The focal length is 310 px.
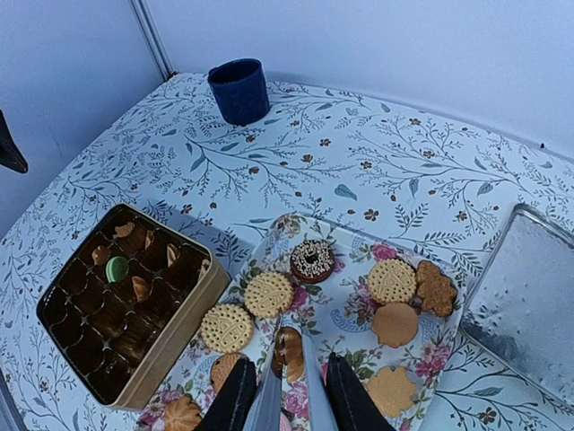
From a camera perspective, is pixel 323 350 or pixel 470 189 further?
pixel 470 189

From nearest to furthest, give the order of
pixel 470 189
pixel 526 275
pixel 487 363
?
pixel 487 363, pixel 526 275, pixel 470 189

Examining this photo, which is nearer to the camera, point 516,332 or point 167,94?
point 516,332

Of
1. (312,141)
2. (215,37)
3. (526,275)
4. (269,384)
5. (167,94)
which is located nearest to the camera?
(269,384)

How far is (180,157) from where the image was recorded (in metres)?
0.467

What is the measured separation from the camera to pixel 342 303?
0.276m

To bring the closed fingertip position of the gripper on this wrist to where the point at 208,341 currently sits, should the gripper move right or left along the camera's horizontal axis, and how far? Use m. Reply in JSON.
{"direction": "left", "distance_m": 0.073}

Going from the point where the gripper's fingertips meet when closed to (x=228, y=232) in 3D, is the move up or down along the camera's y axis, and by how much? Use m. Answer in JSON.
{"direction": "up", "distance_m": 0.030}

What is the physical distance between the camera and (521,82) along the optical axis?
1.076ft

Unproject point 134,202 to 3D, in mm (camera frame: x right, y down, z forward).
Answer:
(-233, -17, 423)

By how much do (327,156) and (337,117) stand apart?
9.3 centimetres

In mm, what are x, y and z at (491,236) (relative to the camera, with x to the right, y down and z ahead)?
(227, 26, 288)

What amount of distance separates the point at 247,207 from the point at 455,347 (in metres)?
0.279

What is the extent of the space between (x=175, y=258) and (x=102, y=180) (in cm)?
30.5

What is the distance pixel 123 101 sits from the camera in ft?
2.233

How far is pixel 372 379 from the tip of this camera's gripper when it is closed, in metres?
0.161

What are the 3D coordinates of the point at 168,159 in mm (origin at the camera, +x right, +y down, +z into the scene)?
(-197, -89, 472)

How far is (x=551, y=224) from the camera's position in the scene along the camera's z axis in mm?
271

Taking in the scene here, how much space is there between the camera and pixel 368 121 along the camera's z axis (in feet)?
1.447

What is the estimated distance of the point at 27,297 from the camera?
0.344m

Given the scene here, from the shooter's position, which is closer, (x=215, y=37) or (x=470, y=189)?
(x=470, y=189)

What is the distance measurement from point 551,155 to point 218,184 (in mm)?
500

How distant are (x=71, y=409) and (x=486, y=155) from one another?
61.6 cm

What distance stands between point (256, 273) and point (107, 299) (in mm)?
160

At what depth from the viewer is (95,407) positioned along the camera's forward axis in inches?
9.39

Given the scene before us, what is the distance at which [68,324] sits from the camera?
260mm

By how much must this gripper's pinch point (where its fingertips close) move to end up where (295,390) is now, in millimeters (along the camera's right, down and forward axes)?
(5, 98, 138)
